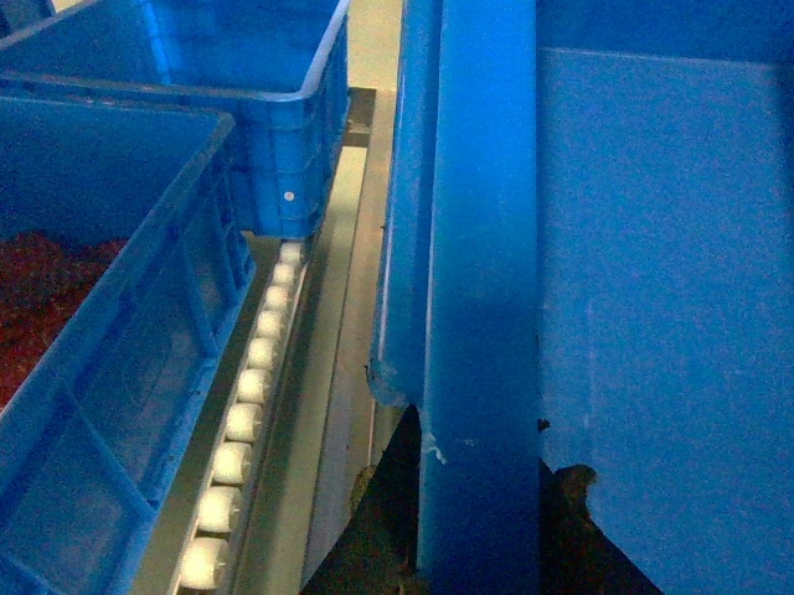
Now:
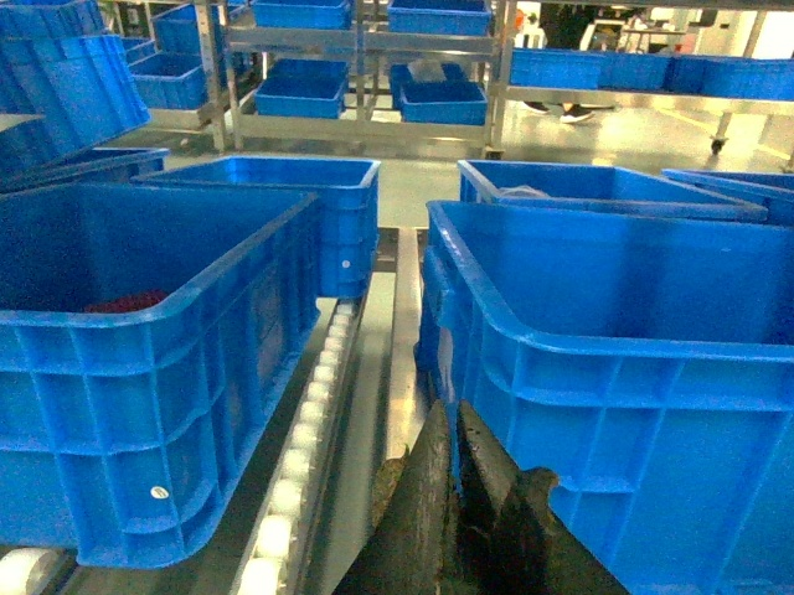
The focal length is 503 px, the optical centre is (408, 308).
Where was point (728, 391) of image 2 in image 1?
out of view
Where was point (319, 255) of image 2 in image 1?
[251, 188]
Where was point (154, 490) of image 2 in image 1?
out of view
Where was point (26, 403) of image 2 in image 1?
out of view
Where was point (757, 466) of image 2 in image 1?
out of view
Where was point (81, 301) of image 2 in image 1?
out of view
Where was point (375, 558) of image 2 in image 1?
on the gripper
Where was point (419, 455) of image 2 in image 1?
on the gripper
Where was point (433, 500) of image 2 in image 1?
on the gripper
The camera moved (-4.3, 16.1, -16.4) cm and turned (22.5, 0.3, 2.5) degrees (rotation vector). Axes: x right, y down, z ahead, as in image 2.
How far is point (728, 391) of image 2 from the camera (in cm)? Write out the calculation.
In image 1: out of view, so can't triangulate
Depth ≈ 22.0 cm
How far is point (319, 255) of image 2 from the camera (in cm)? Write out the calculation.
In image 1: (251, 188)
Lens distortion: small
Without the rotation = (251, 188) rotated by (-22.5, -0.3, -2.5) degrees = (249, 395)
Disparity in y = 395 − 255 = 140 px
Pixels from centre = 395 − 308 = 87 px
Depth = (focal length × move down − pixels from centre × move ahead) ÷ disparity = (503 × 16.1 − 87 × (-16.4)) ÷ 140 = (8098.3 − (-1426.8)) ÷ 140 = 9525.1 ÷ 140 = 68.0 cm
